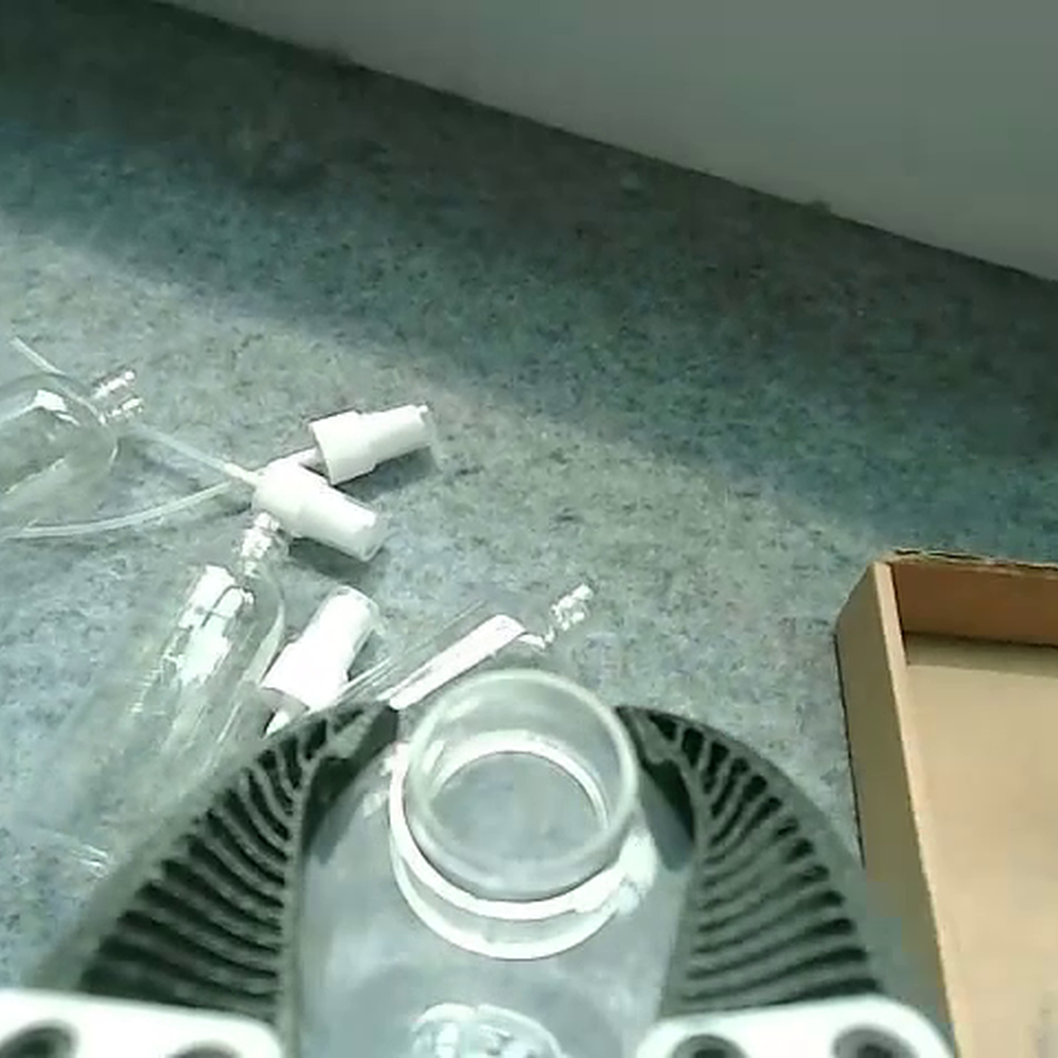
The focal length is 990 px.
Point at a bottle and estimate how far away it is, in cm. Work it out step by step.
Pixel: (148, 737)
Edge pixels: (70, 854), (279, 530)
Span in the image = sqrt((279 - 70)**2 + (854 - 530)**2) = 386 px
Physical span ~ 11.0 cm
Depth = focal length * physical span / span in the image = 990 * 11.0 / 386 = 28.2 cm
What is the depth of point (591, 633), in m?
0.335
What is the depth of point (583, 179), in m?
0.462
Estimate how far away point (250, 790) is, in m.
0.103
